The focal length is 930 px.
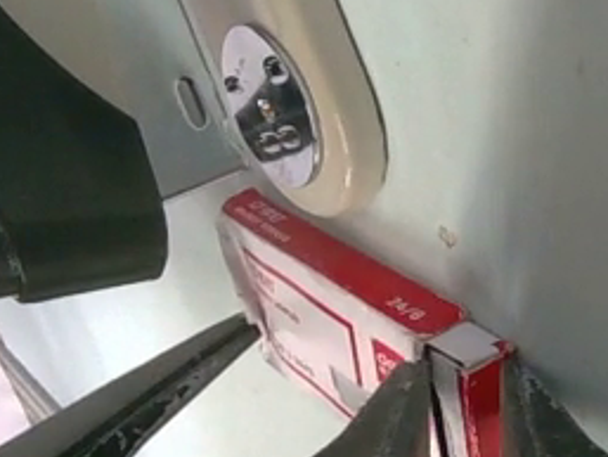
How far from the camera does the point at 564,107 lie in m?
0.107

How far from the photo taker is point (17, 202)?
128 millimetres

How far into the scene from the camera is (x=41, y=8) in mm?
132

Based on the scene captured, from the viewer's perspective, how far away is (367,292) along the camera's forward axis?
6.11 inches

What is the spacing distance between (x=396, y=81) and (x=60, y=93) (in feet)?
0.150

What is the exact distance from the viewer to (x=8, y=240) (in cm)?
12.8

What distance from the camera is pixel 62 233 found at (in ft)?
0.430

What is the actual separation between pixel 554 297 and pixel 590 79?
0.035 meters

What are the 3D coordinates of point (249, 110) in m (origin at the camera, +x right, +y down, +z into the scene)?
(-0.008, -0.019, 0.155)

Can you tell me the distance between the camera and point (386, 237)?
0.518 feet

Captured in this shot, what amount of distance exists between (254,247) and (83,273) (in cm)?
5.3

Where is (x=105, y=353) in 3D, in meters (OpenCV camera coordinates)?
(-0.088, 0.058, 0.442)

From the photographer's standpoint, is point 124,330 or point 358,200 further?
point 124,330

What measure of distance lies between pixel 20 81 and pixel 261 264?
0.066 meters

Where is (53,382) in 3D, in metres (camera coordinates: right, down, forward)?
(-0.161, 0.102, 0.639)

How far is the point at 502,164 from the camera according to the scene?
122 mm

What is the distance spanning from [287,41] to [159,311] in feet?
0.646

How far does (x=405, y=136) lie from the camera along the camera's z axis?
14.0 cm

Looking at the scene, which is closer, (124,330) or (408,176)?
(408,176)
